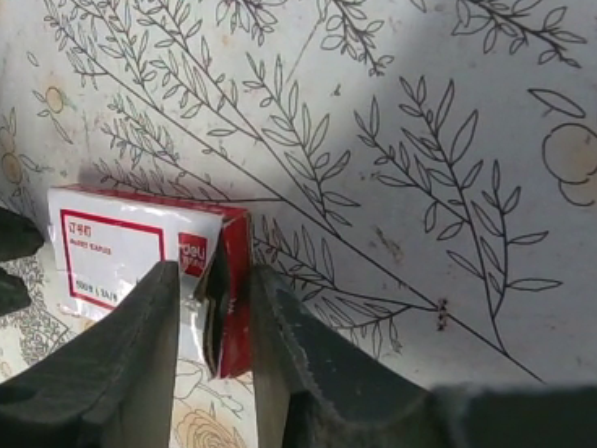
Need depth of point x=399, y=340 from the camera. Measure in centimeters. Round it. About 14 cm from the camera.
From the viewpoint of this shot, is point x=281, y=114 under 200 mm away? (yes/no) yes
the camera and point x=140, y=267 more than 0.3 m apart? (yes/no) no
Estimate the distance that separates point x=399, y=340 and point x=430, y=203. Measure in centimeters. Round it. 3 cm
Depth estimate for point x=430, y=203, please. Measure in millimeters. Point x=430, y=203 sits about 121 mm away.
